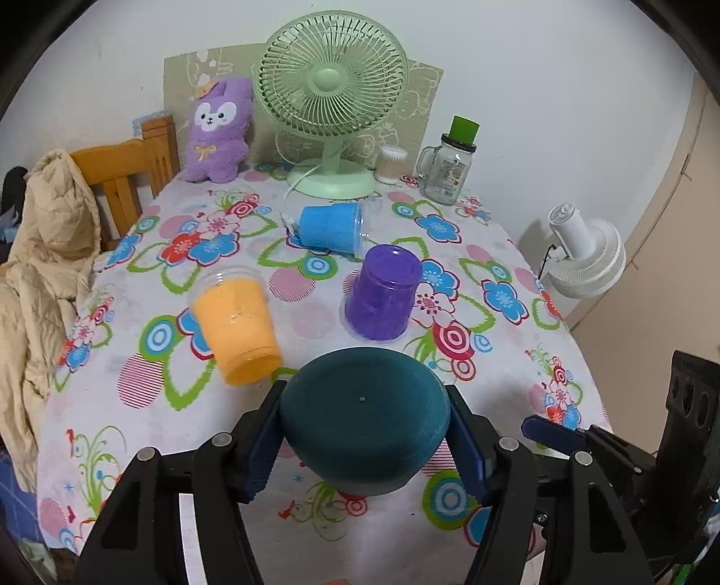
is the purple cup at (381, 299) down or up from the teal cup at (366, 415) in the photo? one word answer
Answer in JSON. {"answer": "up"}
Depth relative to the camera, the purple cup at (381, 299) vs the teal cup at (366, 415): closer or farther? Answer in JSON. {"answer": "farther"}
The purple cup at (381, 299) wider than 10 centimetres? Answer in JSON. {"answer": false}
